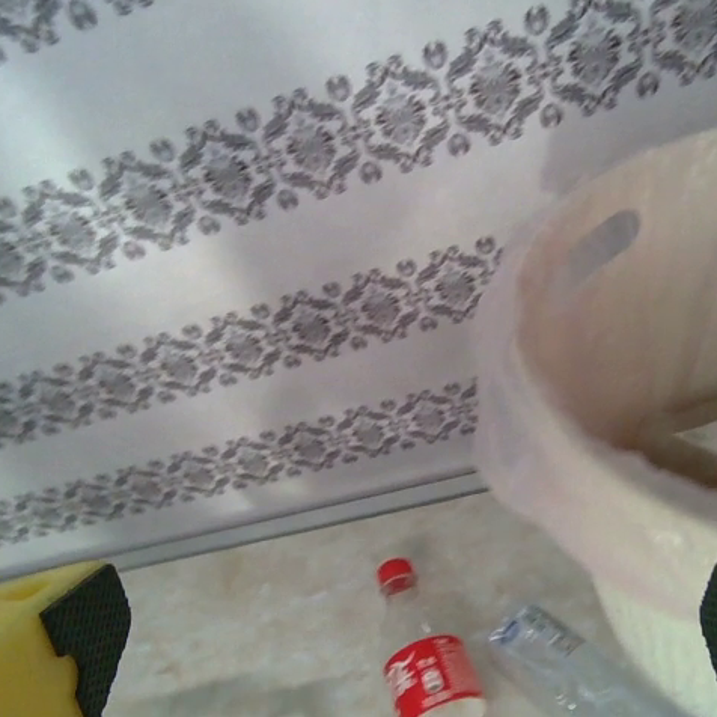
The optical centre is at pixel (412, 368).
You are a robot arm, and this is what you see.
What are the coordinates, in cm, of the red-labelled bottle in a camera-centered frame with axes x right, y down, z forward?

(1.2, 20.7, 39.5)

